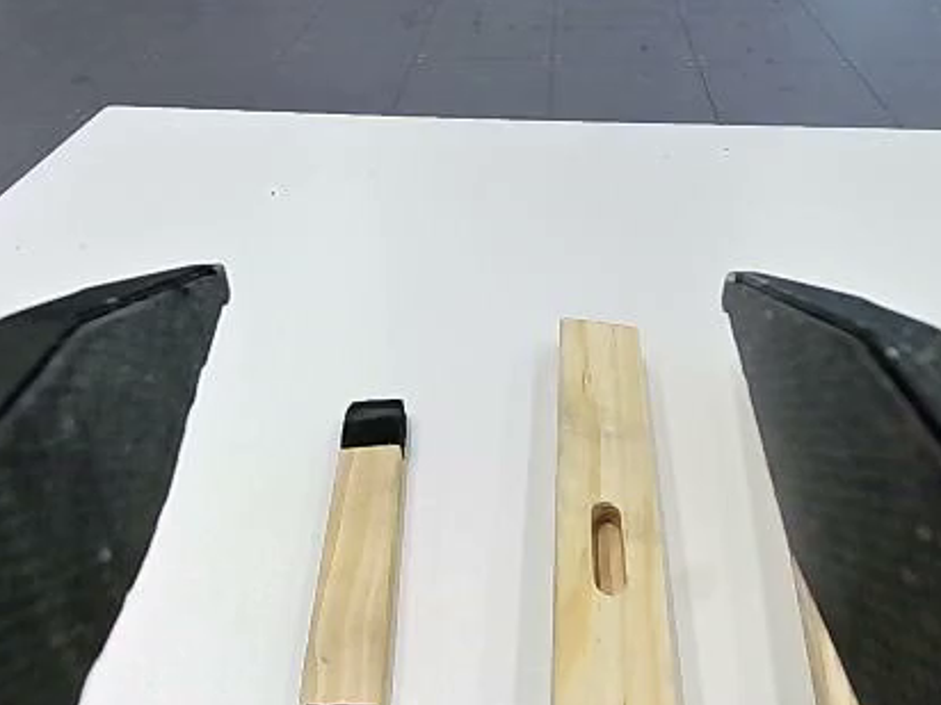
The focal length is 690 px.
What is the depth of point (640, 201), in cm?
42.0
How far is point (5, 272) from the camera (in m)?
0.382
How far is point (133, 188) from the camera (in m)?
0.444
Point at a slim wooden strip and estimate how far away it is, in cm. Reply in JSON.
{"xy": [615, 674], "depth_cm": 20.4}
